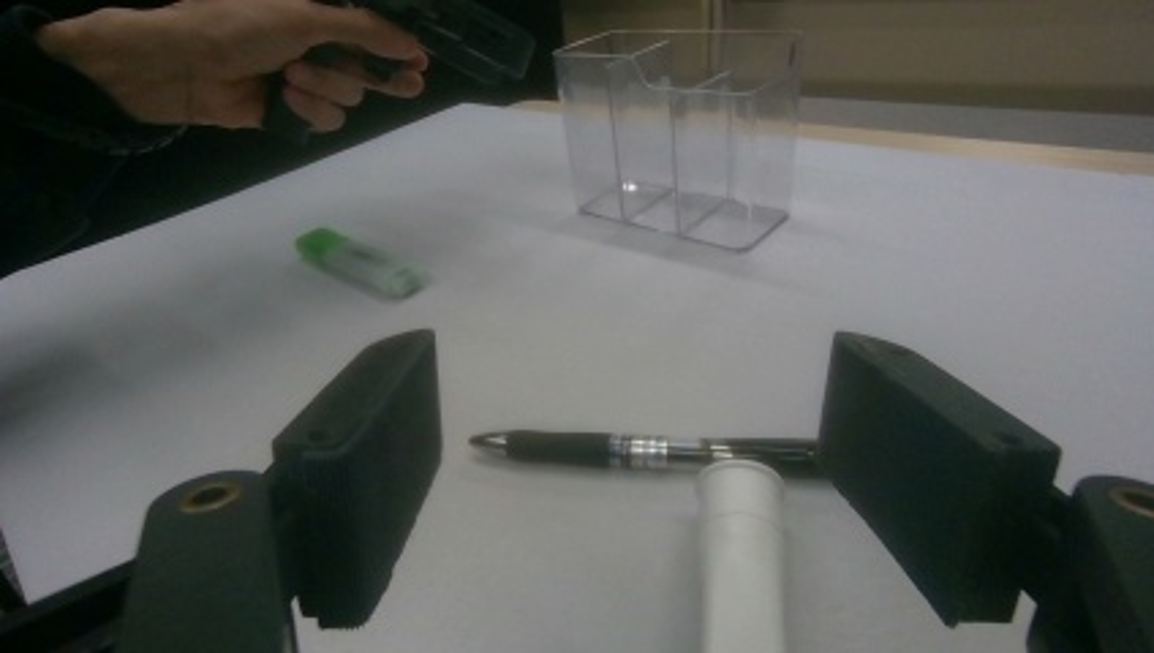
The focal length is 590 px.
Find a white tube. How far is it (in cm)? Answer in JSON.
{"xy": [738, 482], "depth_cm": 17.1}
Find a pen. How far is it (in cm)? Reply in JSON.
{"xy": [591, 450], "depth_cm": 21.4}
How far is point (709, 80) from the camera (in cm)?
34.8
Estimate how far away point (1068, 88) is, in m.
1.344
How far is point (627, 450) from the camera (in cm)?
21.4
